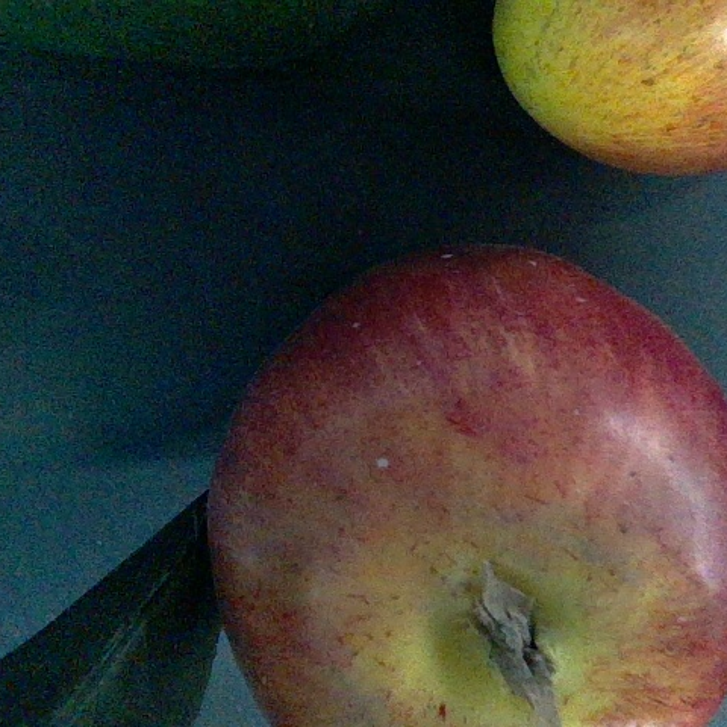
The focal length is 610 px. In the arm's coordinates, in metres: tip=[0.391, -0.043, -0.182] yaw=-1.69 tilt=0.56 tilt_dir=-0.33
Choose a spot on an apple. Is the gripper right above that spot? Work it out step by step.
Apple: pixel (486, 456)
Going straight down, the gripper lands at: (465, 506)
Error right in the picture ~ -0.007 m (as if seen from straight overhead; perspective puts the point's pixel right of the landing spot)
Error up in the picture ~ 0.013 m
Picture right, in the arm's axes = (cos(yaw), sin(yaw)) = (cos(-1.69), sin(-1.69)) = (-0.119, -0.993)
Picture up, in the arm's axes = (-sin(yaw), cos(yaw)) = (0.993, -0.119)
Move = error right * picture right + error up * picture up = -0.007 * (-0.119, -0.993) + 0.013 * (0.993, -0.119) = (0.014, 0.005) m
New position = tip + move = (0.391, -0.043) + (0.014, 0.005) = (0.405, -0.038) m
Length of the move = sqrt(0.014**2 + 0.005**2) = 0.015 m
Lined up (within 0.02 m)? 0.015 < 0.02, so yes
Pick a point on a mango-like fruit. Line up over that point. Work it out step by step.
Mango-like fruit: pixel (706, 78)
Going straight down, the gripper lands at: (465, 506)
Error right in the picture ~ 0.025 m
Error up in the picture ~ 0.061 m
Picture right, in the arm's axes = (cos(yaw), sin(yaw)) = (cos(-1.69), sin(-1.69)) = (-0.119, -0.993)
Picture up, in the arm's axes = (-sin(yaw), cos(yaw)) = (0.993, -0.119)
Move = error right * picture right + error up * picture up = 0.025 * (-0.119, -0.993) + 0.061 * (0.993, -0.119) = (0.058, -0.032) m
New position = tip + move = (0.391, -0.043) + (0.058, -0.032) = (0.449, -0.075) m
Length of the move = sqrt(0.058**2 + (-0.032)**2) = 0.066 m
Lined up before moving (within 0.02 m)? 0.066 >= 0.02, so no
